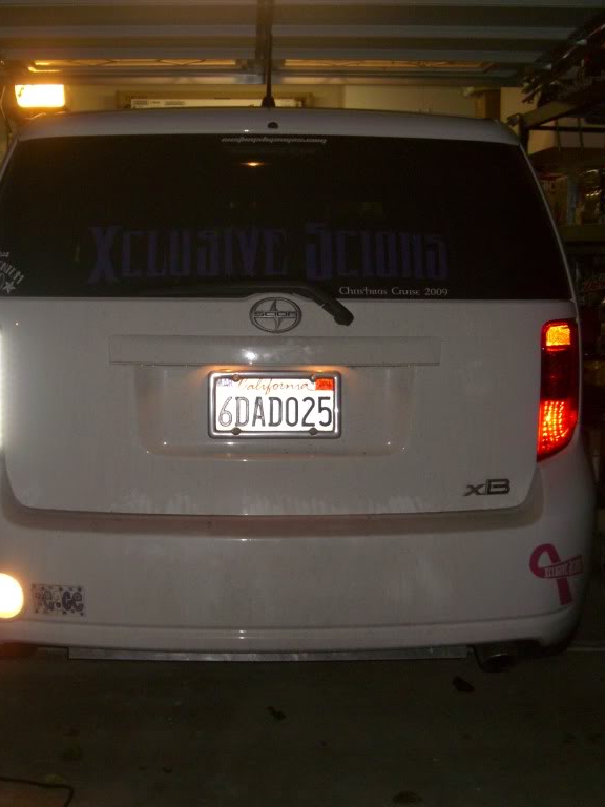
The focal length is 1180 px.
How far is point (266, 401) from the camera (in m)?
2.743
